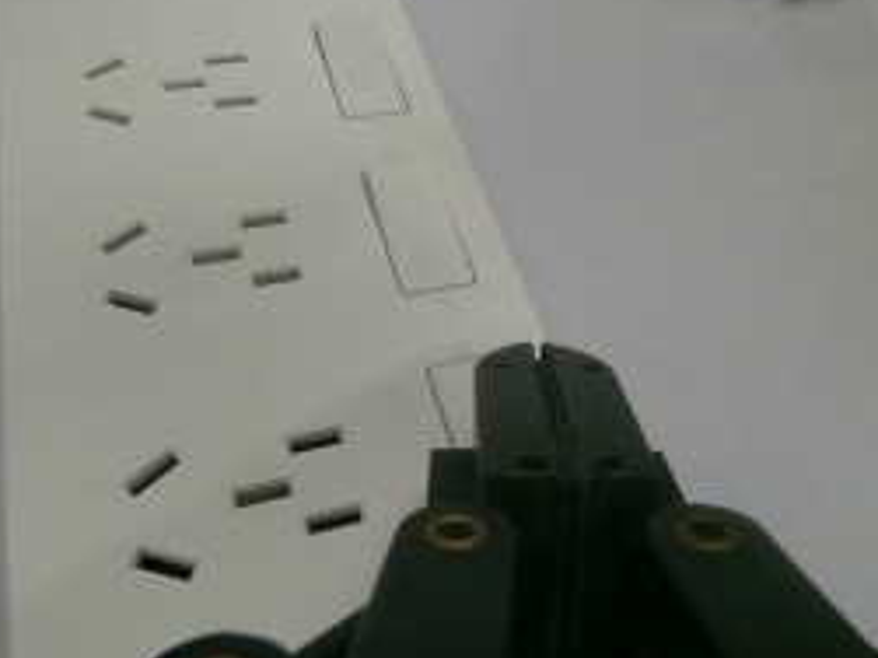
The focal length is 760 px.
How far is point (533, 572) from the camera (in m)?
0.080
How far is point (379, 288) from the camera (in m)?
0.130
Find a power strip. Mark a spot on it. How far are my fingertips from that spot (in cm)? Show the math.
Where the fingertips would meet: at (523, 418), depth ≈ 11.4 cm
Power strip: at (260, 281), depth ≈ 12.8 cm
Forward = object depth - fingertip depth = 12.8 - 11.4 = 1.4 cm
Right of the fingertips ≈ -4.3 cm
Down from the fingertips ≈ -2.2 cm
Total distance = √(forward² + right² + down²) = √(1.4² + (-4.3)² + (-2.2)²) = 5.0 cm
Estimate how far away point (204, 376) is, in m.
0.117
